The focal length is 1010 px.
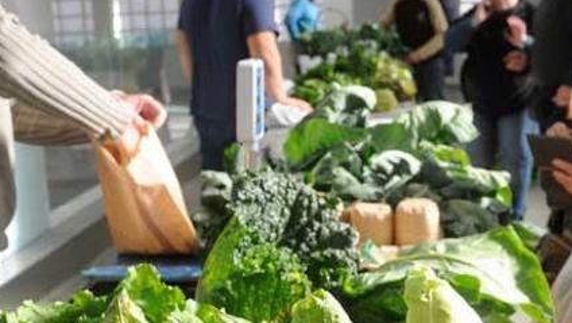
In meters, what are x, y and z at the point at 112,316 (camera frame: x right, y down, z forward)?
(-0.20, 0.18, 1.15)

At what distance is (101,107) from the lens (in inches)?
79.9

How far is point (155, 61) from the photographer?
897 cm

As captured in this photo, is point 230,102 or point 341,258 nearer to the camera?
point 341,258

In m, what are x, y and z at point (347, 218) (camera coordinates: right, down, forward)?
(0.15, 0.14, 2.44)

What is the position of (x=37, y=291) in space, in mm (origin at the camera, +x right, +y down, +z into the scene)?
(-1205, 627, 4866)

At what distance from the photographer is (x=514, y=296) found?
164 centimetres

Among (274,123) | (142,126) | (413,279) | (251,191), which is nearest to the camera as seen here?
(413,279)

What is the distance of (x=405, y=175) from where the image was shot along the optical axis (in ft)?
9.38

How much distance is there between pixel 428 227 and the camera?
2418 mm

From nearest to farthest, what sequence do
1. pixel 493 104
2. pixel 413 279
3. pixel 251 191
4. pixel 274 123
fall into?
pixel 413 279 → pixel 251 191 → pixel 274 123 → pixel 493 104

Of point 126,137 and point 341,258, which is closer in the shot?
point 341,258

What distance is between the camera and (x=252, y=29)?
436 cm

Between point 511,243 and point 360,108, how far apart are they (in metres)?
2.00

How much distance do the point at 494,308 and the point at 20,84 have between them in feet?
3.03

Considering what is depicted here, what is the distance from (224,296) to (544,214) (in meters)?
5.65

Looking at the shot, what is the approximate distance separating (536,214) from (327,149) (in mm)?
4201

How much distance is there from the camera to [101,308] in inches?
58.0

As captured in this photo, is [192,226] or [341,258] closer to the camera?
[341,258]

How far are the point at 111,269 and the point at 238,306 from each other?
2.57 ft

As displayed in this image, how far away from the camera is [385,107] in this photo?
542cm

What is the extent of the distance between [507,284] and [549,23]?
3.51 metres

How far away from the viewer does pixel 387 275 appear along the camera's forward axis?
160 cm
